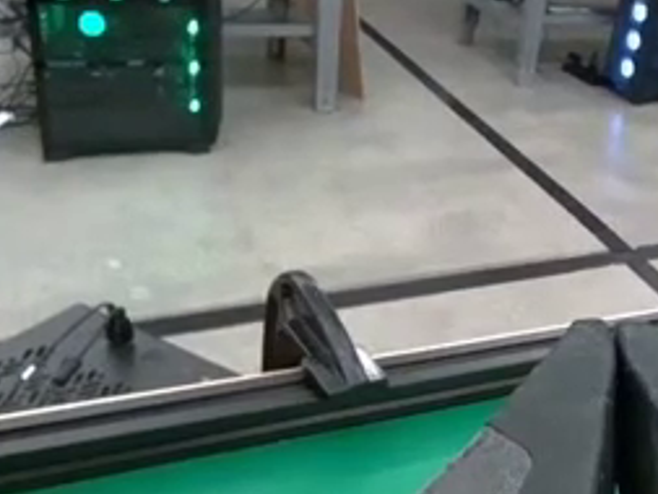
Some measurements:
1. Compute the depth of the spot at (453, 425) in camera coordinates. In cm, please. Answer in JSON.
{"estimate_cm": 35.2}
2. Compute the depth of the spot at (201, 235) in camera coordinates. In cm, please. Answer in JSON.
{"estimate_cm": 200.3}
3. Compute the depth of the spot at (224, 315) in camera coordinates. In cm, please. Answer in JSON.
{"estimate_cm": 172.0}
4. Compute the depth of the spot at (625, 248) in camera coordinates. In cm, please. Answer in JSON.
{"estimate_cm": 197.2}
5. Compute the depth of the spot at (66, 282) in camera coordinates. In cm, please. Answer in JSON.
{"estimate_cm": 183.5}
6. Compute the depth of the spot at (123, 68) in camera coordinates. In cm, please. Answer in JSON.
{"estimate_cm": 230.0}
